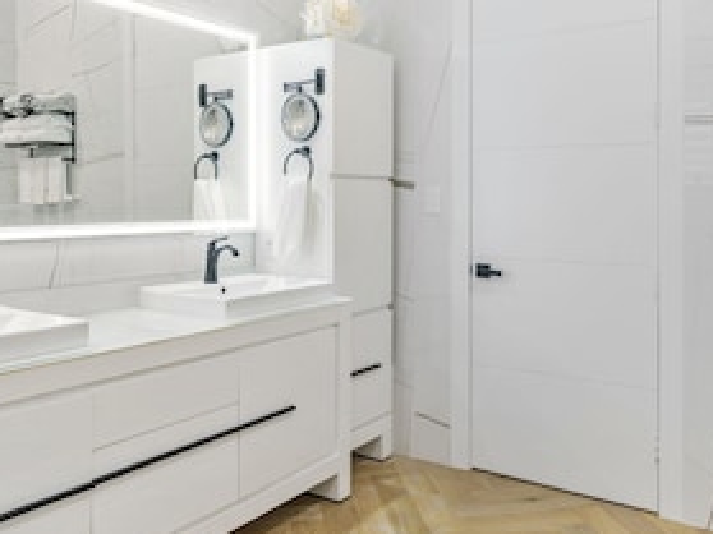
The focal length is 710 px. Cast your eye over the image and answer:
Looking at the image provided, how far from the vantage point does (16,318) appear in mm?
2037

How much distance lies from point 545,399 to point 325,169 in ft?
4.25

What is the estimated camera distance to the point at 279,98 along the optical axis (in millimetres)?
3018

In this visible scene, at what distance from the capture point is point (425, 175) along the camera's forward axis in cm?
317

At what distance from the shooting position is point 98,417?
1.91 metres

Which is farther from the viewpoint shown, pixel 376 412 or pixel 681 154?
pixel 376 412

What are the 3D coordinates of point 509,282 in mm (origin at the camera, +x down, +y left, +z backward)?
(55, -644, -2965)

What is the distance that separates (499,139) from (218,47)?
1233mm

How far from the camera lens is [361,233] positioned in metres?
3.05

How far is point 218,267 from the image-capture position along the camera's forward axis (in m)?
2.92

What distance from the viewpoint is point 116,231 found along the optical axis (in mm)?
2544

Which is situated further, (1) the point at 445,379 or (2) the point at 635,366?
(1) the point at 445,379

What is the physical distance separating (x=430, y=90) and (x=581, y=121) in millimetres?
709

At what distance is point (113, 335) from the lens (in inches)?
83.3

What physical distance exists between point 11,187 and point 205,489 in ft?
3.66

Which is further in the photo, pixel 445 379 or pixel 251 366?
pixel 445 379

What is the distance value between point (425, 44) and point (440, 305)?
3.82 ft

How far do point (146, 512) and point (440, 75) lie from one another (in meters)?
2.07

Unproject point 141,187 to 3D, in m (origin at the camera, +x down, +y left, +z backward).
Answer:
(-0.30, 0.80, -2.66)

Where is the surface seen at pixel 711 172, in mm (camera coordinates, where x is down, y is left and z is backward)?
(-338, -1251, -2444)

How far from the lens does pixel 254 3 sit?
3043 mm
